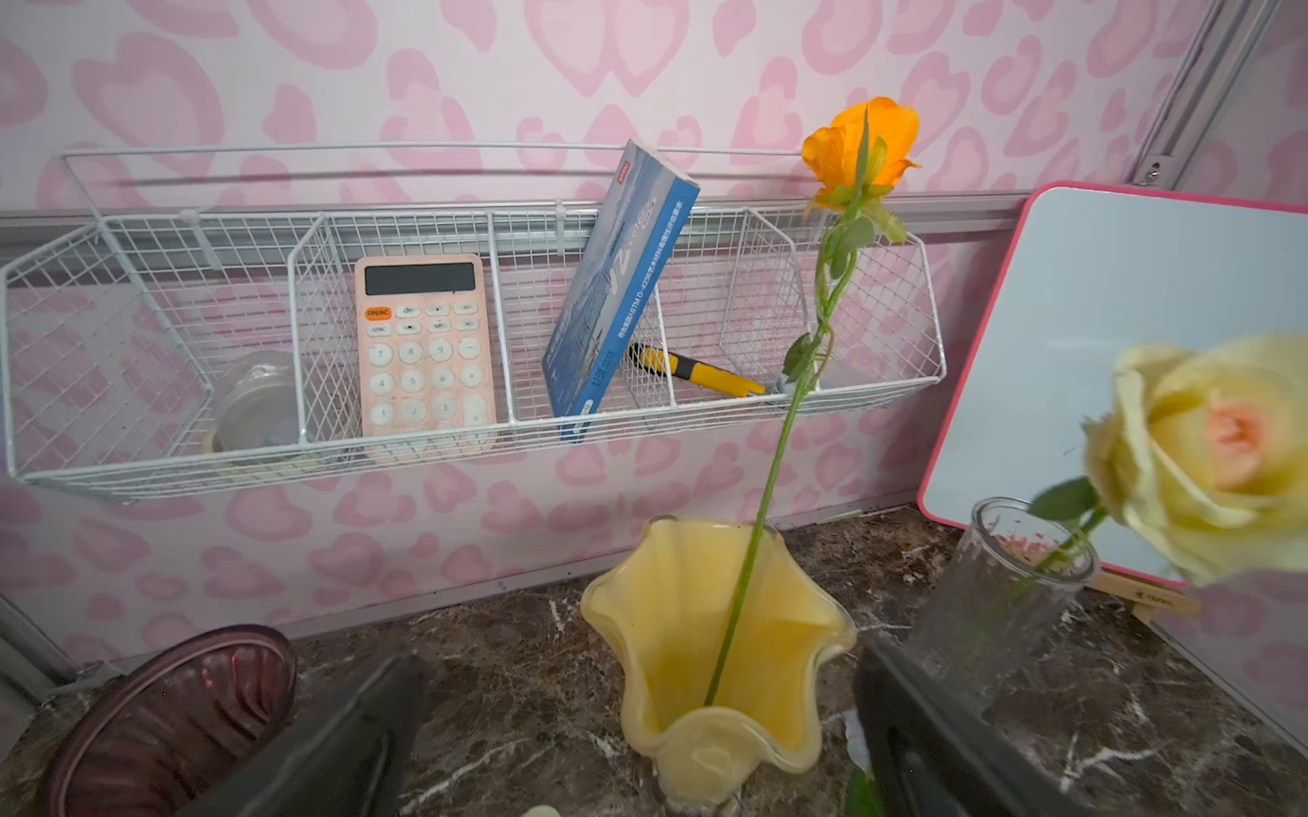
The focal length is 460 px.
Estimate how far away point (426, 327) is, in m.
0.324
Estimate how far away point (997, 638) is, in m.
0.358
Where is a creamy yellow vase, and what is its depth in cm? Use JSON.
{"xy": [714, 636], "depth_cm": 33.1}
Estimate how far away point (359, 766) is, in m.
0.066
